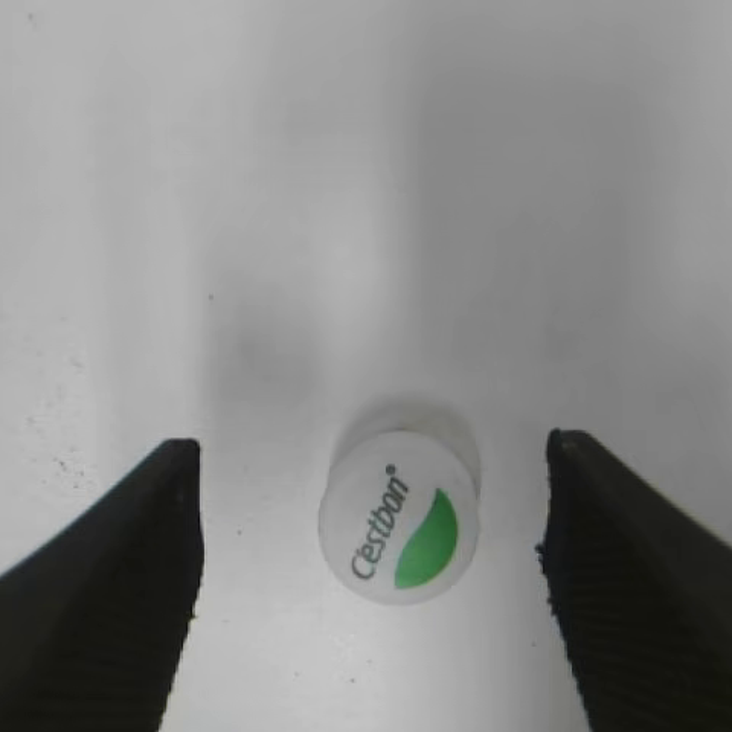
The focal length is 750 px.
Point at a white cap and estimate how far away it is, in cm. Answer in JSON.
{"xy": [400, 526], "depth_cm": 13.3}
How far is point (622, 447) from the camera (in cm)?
14.5
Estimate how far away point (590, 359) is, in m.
0.143
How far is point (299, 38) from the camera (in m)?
0.137
